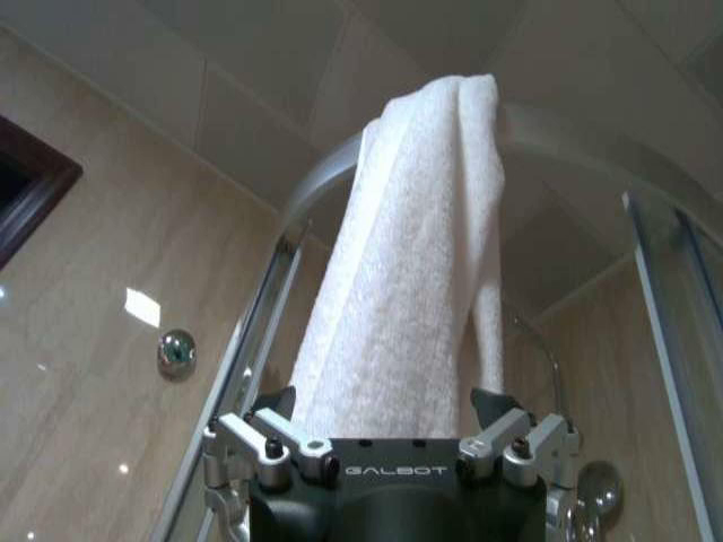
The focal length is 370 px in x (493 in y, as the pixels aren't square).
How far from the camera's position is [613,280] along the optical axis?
1.026 m

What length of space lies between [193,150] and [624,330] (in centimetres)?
130.2

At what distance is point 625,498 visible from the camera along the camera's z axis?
0.799 metres

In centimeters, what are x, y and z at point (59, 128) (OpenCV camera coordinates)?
(-88.6, -31.2, 104.3)

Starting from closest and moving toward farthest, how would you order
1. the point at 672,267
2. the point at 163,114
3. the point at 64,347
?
the point at 672,267 < the point at 64,347 < the point at 163,114

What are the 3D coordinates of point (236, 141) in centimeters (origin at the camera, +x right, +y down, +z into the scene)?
(-39.7, -29.9, 110.2)

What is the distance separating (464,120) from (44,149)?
1138 mm

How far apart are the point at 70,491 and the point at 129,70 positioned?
83.9cm

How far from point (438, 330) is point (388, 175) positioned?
152 mm

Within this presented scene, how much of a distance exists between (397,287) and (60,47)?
4.324ft

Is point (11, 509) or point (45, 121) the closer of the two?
point (11, 509)

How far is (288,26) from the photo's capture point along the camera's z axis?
864mm

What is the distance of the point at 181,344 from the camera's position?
0.944m

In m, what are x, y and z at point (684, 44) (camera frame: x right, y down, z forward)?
(0.583, -0.319, 0.691)

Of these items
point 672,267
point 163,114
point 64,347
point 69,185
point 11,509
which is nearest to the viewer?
point 672,267

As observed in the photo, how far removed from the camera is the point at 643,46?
2.317ft

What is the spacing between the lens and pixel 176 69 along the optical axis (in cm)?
101.5

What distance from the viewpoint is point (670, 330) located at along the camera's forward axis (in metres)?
0.424

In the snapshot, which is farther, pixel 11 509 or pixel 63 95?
pixel 63 95

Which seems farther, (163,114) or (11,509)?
(163,114)

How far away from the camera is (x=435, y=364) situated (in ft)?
0.872

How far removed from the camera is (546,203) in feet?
3.208

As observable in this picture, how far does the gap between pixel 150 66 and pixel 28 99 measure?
354 mm
